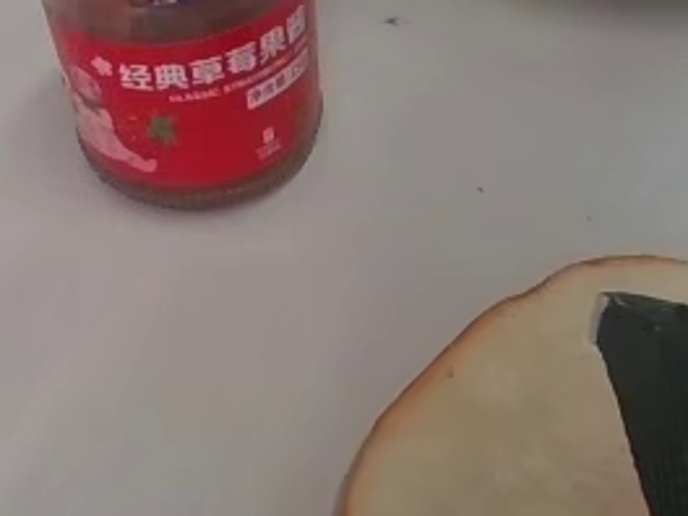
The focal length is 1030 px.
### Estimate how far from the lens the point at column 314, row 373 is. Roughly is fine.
22 centimeters, roughly.

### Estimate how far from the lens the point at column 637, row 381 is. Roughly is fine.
10 centimeters, roughly.

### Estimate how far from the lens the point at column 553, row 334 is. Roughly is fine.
21 centimeters, roughly.

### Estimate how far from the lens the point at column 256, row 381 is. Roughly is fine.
22 centimeters, roughly.

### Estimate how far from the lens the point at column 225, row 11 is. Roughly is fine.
20 centimeters, roughly.

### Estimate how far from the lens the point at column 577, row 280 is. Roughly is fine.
22 centimeters, roughly.

